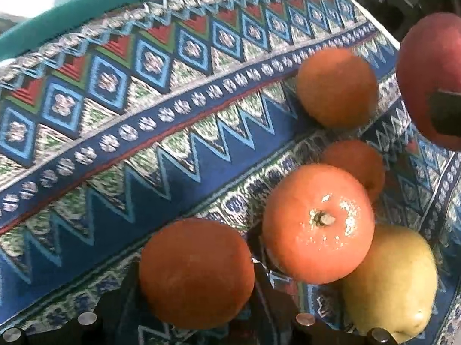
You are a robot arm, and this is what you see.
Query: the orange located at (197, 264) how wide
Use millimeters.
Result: approximately 44 mm
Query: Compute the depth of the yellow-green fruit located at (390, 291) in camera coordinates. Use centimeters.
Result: approximately 10.1 cm
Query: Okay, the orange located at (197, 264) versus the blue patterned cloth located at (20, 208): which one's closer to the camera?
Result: the orange
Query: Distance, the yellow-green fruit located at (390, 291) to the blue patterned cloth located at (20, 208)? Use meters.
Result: approximately 0.211 m
